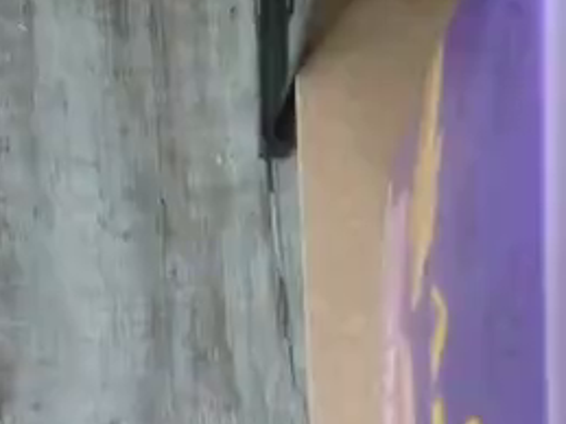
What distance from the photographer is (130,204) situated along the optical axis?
381 millimetres

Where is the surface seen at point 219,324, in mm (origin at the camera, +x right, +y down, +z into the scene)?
(-18, 32, 378)

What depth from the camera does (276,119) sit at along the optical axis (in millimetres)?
357

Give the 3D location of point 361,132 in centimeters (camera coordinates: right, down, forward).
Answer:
(1.9, -1.9, 31.4)

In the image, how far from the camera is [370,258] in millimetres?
308

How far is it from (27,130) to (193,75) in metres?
0.051

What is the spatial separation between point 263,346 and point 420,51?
106mm

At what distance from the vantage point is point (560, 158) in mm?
114

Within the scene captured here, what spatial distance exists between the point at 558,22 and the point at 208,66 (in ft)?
0.914

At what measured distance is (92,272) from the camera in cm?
37.7

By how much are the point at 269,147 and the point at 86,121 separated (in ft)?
0.180

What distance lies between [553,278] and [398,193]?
147 millimetres

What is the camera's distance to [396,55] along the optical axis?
1.037ft

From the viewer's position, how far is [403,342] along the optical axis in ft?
0.812

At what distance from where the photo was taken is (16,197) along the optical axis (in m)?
0.378

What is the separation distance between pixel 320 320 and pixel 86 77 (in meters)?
0.120

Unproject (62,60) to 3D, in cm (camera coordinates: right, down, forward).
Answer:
(-6.5, -4.5, 38.5)

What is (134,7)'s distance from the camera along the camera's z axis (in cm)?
38.9
